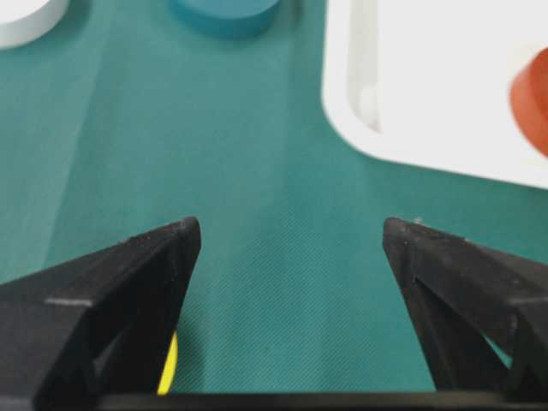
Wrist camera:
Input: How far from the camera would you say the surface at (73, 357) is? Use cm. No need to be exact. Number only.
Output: 8
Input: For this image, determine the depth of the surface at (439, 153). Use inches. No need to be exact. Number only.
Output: 10
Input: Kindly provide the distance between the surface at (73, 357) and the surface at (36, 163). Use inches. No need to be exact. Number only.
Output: 8
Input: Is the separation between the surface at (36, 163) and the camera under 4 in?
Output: no
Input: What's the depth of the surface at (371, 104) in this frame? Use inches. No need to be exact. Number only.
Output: 12
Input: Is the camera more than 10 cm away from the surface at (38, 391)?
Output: no
